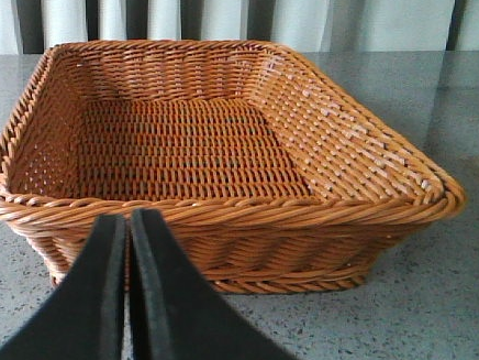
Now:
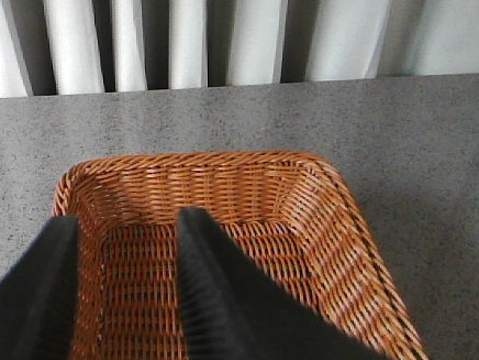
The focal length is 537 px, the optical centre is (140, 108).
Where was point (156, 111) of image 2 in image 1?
hidden
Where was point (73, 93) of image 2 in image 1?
hidden
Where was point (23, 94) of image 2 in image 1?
[14, 51]
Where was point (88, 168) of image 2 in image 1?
[72, 46]
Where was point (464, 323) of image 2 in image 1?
hidden
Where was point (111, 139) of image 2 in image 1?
hidden
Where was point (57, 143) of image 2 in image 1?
hidden
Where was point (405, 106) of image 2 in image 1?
[355, 63]
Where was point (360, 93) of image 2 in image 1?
[316, 57]
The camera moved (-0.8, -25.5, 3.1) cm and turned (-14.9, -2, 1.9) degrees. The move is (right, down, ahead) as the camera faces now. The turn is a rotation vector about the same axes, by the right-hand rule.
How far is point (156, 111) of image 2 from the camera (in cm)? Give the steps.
Same point in image 1: hidden, so can't triangulate
Depth by eye ≈ 66.7 cm
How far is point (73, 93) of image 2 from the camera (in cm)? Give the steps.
Same point in image 1: hidden, so can't triangulate
Depth by eye ≈ 70.9 cm
